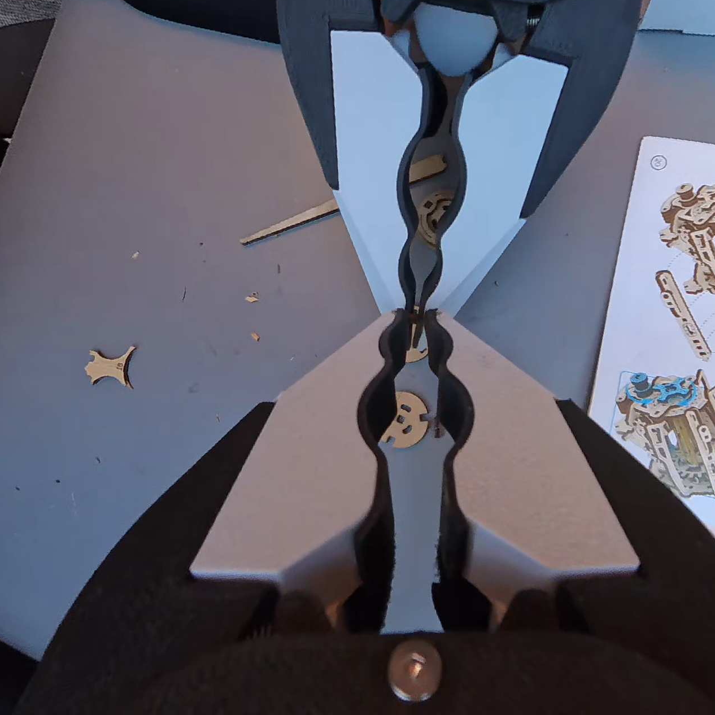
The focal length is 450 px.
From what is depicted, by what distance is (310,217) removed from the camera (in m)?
0.220

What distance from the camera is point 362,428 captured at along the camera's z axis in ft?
0.296

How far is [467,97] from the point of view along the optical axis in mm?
119

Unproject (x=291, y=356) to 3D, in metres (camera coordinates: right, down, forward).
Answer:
(-0.028, 0.000, 0.219)

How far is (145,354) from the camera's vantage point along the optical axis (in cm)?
24.2

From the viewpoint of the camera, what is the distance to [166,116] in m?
0.252

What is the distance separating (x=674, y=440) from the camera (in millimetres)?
162

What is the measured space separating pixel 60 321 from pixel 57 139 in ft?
0.326

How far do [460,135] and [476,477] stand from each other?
0.096 m

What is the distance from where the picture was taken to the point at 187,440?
230 millimetres

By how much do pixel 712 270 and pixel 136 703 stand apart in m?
0.216

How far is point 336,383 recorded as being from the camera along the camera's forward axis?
0.103 metres

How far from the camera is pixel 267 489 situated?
0.079 meters

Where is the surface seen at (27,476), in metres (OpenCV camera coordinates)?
(-0.160, 0.059, 0.254)

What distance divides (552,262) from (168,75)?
0.221 metres

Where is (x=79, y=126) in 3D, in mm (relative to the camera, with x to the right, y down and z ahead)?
(-144, -123, 267)

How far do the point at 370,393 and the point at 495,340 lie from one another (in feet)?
0.361
